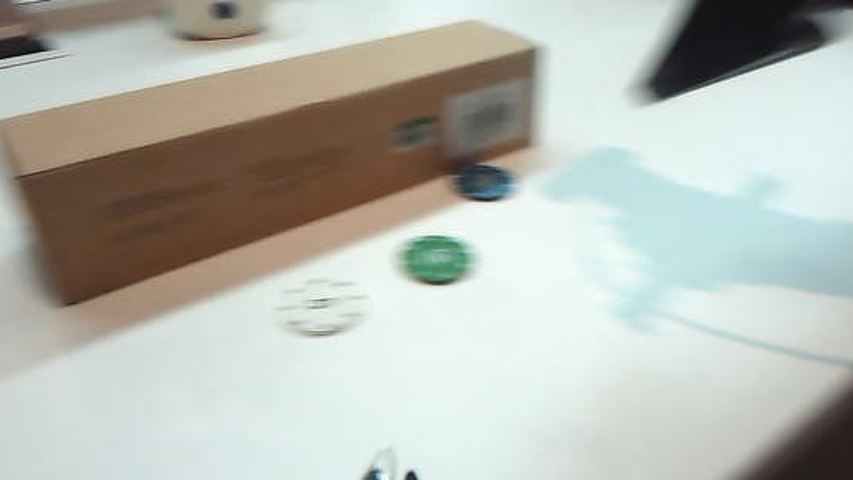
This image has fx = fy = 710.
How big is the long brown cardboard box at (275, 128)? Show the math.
Physical size: about 27.8 cm
Edge pixels: (30, 214), (526, 42)
Size in the image = sqrt((526 - 30)^2 + (214 - 42)^2) = 525 px
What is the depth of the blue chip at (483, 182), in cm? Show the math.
Physical size: about 3.4 cm
Edge pixels: (457, 182), (513, 182)
Size in the image = 513 - 457 = 56 px
Depth = focal length * physical size / size in the image = 710 * 3.4 / 56 = 43.1 cm
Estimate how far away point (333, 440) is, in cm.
26.5
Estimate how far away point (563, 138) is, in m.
0.47
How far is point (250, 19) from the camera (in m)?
0.60
